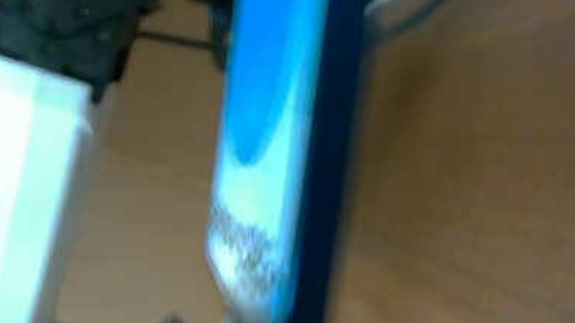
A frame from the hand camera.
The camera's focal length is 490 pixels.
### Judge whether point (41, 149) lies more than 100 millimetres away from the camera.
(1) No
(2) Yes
(2) Yes

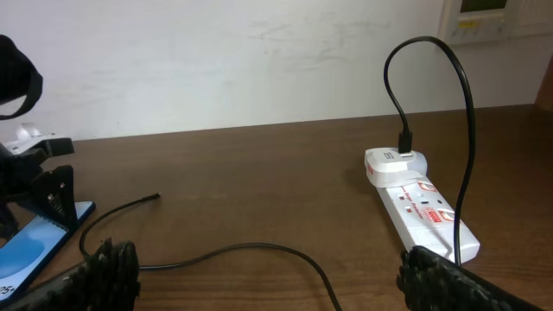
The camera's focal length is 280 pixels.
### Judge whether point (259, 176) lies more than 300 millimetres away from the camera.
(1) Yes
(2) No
(1) Yes

